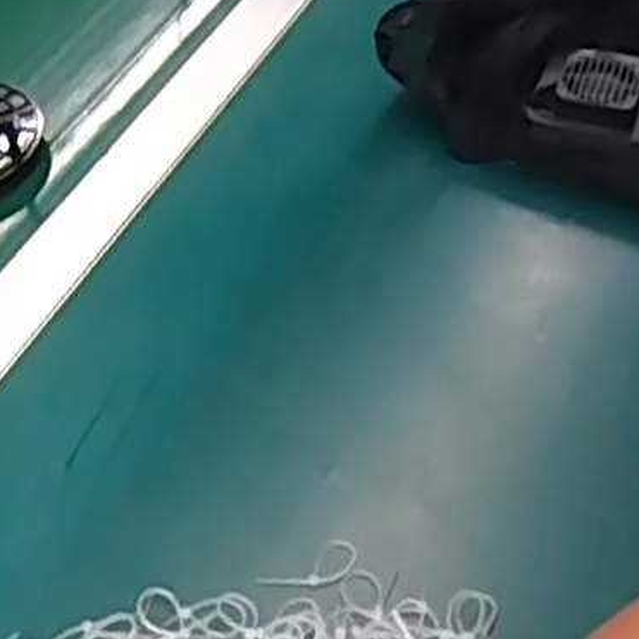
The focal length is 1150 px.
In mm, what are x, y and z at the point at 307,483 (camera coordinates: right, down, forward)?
(-6, 69, 499)

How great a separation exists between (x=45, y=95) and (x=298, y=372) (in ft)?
0.901

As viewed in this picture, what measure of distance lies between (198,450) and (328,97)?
24.4 centimetres

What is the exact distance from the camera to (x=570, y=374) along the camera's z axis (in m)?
0.541

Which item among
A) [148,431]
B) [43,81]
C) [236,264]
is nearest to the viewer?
[148,431]

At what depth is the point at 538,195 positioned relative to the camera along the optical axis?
607 millimetres

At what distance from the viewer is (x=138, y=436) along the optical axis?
1.657ft

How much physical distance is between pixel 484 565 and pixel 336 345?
126 millimetres

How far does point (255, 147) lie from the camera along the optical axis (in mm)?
632

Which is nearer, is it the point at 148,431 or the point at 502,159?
the point at 148,431

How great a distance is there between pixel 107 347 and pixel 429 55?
22.8 cm

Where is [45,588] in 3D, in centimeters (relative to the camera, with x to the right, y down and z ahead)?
(-10.9, 10.6, 46.2)

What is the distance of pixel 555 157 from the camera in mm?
600

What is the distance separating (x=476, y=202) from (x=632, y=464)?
0.168m

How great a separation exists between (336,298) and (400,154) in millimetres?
102

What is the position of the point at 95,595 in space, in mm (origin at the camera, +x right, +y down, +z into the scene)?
(-88, 108, 458)

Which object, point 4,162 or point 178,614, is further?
point 4,162

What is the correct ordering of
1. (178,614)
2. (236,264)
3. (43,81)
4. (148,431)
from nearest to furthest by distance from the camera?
(178,614)
(148,431)
(236,264)
(43,81)

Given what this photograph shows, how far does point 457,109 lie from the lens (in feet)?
1.975

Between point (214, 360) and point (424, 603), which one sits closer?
point (424, 603)

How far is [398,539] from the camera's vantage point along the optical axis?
0.479 meters

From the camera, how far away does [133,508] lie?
0.481 m

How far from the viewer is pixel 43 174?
2.086 ft
